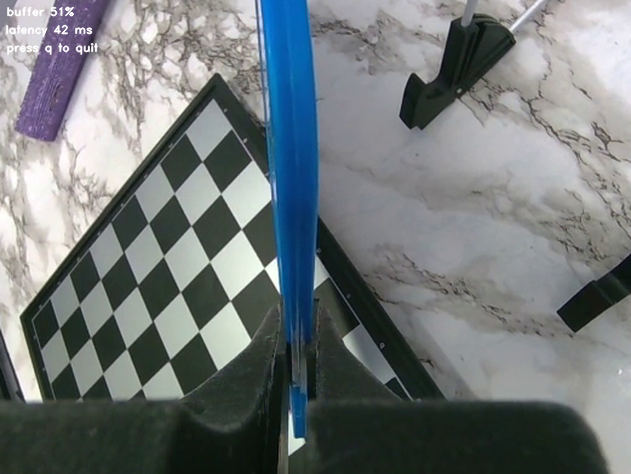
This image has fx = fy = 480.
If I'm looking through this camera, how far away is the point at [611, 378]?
22.3 centimetres
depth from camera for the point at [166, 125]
43.2 centimetres
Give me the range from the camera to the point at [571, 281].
24.0 centimetres
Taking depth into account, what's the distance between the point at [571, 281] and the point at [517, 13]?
15.9 centimetres
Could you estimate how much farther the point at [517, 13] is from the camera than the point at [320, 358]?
18.1 centimetres
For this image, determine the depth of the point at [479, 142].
27.8 centimetres
